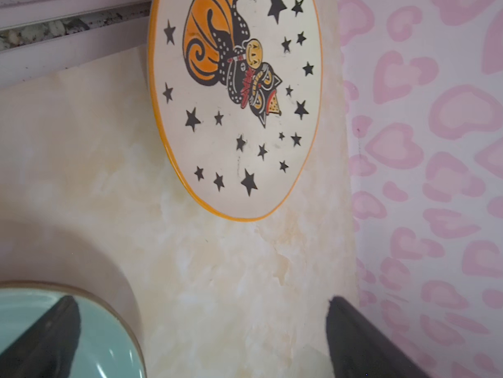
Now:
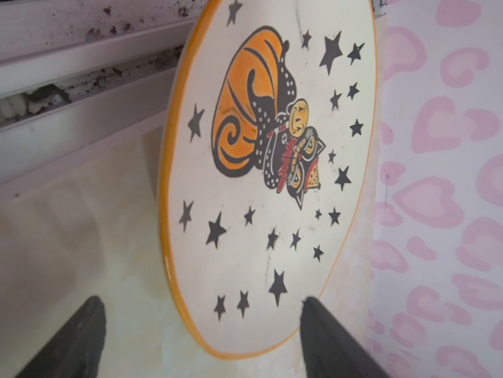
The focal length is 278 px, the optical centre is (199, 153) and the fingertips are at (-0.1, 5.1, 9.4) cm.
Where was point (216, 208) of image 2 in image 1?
[191, 103]
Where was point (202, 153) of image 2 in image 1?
[177, 57]
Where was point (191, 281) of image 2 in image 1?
[177, 144]
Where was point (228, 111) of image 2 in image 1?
[194, 35]
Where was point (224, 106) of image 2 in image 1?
[191, 30]
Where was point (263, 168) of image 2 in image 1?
[226, 84]
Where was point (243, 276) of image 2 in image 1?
[217, 163]
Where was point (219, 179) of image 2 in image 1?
[191, 82]
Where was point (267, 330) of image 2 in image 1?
[240, 207]
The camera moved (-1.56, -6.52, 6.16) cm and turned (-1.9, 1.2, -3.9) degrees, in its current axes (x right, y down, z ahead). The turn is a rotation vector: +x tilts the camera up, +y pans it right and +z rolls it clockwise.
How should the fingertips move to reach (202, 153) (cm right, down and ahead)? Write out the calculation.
Match in image 1: (177, 57)
Lens distortion: small, but non-square pixels can throw off triangulation
Depth by eye ≈ 11.7 cm
Right of the camera = (x − centre x) × depth ÷ focal length = (202 − 199) × 11.7 ÷ 278 = 0.1 cm
Down from the camera = (y − centre y) × depth ÷ focal length = (153 − 153) × 11.7 ÷ 278 = 0.0 cm
Offset = (right, down, depth) − fingertips = (0.1, 0.0, 11.7) − (-0.1, 5.1, 9.4) = (0.2, -5.1, 2.3) cm
If I closed now, would that point be between the fingertips? no
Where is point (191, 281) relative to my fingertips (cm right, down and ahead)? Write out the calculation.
Match in image 1: (177, 144)
Lens distortion: small
Corrected for the turn = (177, 144) rotated by (1.9, -1.2, 3.9) degrees = (172, 133)
Parallax in y = 133 − 281 = -148 px
Pixels from centre = 133 − 153 = -20 px
Depth = (focal length × move down − pixels from centre × move ahead) ÷ parallax = (278 × (-6.52) − (-20) × 6.16) ÷ (-148) = (-1812.56 − (-123.2)) ÷ (-148) = -1689.36 ÷ (-148) = 11.4 cm
Right of the camera ≈ -0.3 cm
Down from the camera ≈ 4.9 cm
Offset = (right, down, depth) − fingertips = (-0.3, 4.9, 11.4) − (-0.1, 5.1, 9.4) = (-0.2, -0.2, 2.0) cm
If I closed now, would that point be between the fingertips? no
